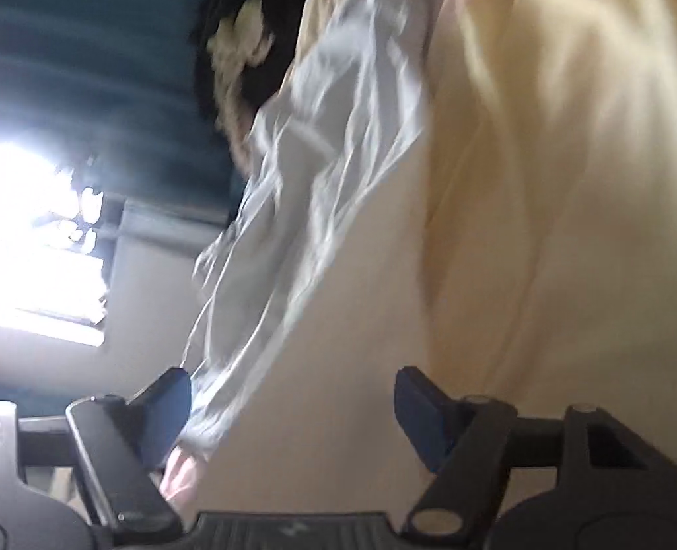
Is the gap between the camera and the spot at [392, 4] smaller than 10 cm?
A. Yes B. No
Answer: B. No
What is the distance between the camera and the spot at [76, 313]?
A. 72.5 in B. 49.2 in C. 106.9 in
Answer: A. 72.5 in
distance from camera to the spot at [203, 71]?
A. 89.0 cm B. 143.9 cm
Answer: B. 143.9 cm
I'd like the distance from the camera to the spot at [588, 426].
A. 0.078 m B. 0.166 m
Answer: A. 0.078 m
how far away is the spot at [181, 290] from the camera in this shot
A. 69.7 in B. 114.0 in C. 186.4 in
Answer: A. 69.7 in
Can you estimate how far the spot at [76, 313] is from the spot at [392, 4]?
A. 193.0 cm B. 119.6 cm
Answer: A. 193.0 cm
